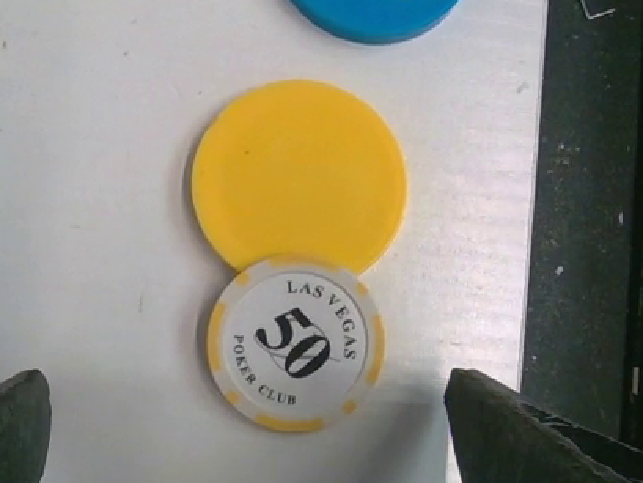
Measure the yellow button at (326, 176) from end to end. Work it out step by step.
Physical size: about 5.0 cm
Edge pixels: (192, 171), (406, 179)
Size in the image = sqrt((406 - 192)^2 + (179 - 171)^2) = 214 px
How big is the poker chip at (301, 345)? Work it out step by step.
Physical size: about 3.9 cm
Edge pixels: (208, 345), (384, 345)
Size in the image = 384 - 208 = 176 px
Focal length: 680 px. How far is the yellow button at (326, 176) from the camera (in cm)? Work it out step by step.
Distance = focal length * physical size / size in the image = 680 * 5.0 / 214 = 15.9 cm
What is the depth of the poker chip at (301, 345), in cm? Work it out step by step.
Distance = focal length * physical size / size in the image = 680 * 3.9 / 176 = 15.1 cm
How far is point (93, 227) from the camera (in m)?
0.158
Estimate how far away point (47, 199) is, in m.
0.159
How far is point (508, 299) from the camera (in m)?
0.160
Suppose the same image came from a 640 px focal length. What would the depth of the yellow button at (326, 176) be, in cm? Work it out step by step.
Distance = focal length * physical size / size in the image = 640 * 5.0 / 214 = 15.0 cm
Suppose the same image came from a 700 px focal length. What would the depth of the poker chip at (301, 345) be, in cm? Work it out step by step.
Distance = focal length * physical size / size in the image = 700 * 3.9 / 176 = 15.5 cm
